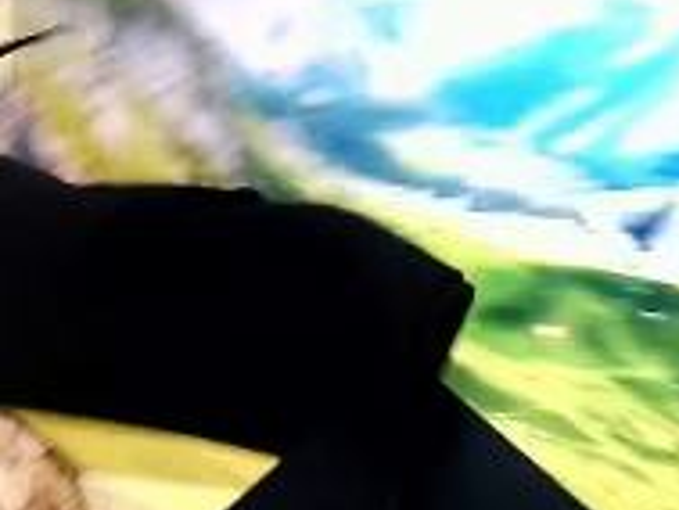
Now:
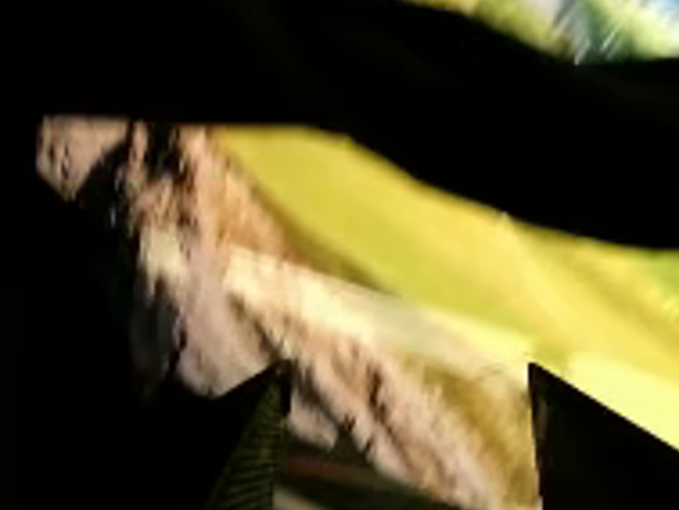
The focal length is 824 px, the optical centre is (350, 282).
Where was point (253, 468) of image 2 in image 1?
on the gripper
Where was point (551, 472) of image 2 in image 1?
on the gripper
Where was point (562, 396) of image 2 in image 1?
on the gripper
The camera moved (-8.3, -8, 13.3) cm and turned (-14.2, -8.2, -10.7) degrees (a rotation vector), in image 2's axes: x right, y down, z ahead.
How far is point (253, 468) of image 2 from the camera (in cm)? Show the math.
Same point in image 1: it moves with the camera, so can't triangulate
Depth ≈ 13.8 cm
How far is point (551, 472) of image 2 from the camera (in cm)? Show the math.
Same point in image 1: it moves with the camera, so can't triangulate
Depth ≈ 14.7 cm
